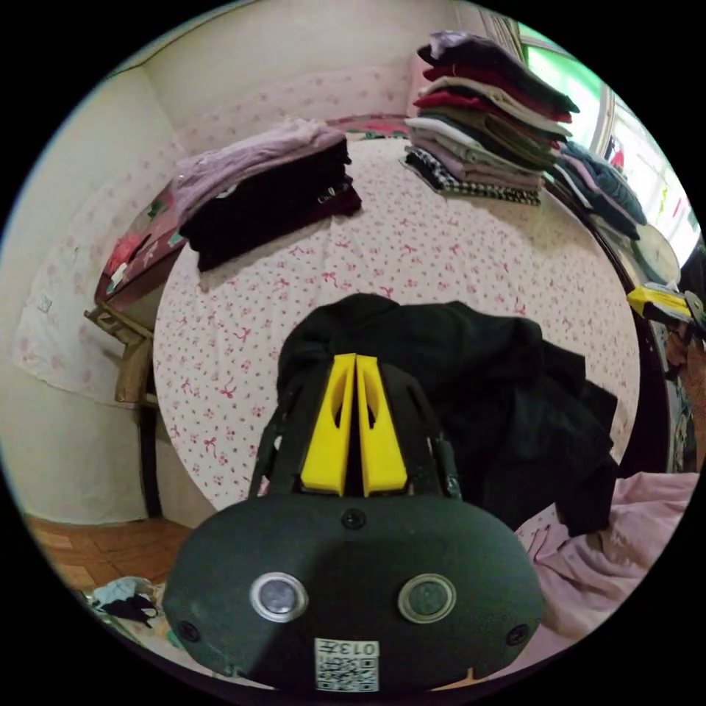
Query: i need the depth for the spot at pixel (294, 214)
[1] 335 millimetres [2] 115 millimetres [3] 196 millimetres
Result: [1]
Query: Compare the spot at pixel (348, 210) with the spot at pixel (315, 187): which one is closer to the camera?
[1] the spot at pixel (348, 210) [2] the spot at pixel (315, 187)
Result: [2]
Query: I want to know how far the spot at pixel (208, 304) is from the camera.
[1] 1594 millimetres [2] 558 millimetres [3] 330 millimetres [4] 943 millimetres
Result: [3]
Query: If I'm looking through this camera, how far away is the spot at pixel (231, 366)?
[1] 559 millimetres [2] 139 millimetres [3] 279 millimetres [4] 1120 millimetres
Result: [3]
Query: Which is farther from the spot the photo was taken from, the spot at pixel (223, 234) or the spot at pixel (194, 227)?
[1] the spot at pixel (194, 227) [2] the spot at pixel (223, 234)
Result: [2]
Query: Please estimate how far the spot at pixel (194, 227) lies from the spot at pixel (315, 187).
[1] 341 millimetres [2] 239 millimetres
Result: [2]
